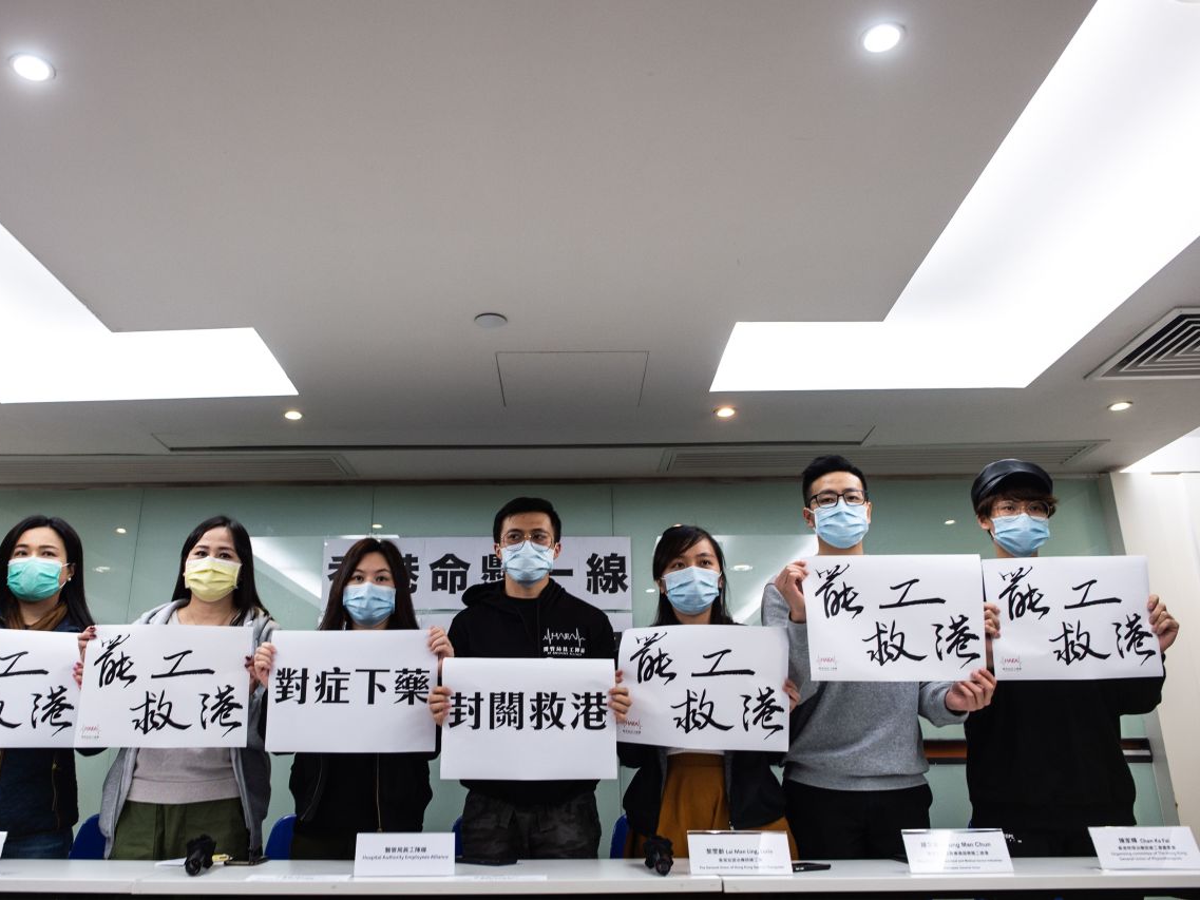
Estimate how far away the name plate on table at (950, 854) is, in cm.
154.0
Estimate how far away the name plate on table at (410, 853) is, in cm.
156.4
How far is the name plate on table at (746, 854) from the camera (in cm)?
154.8
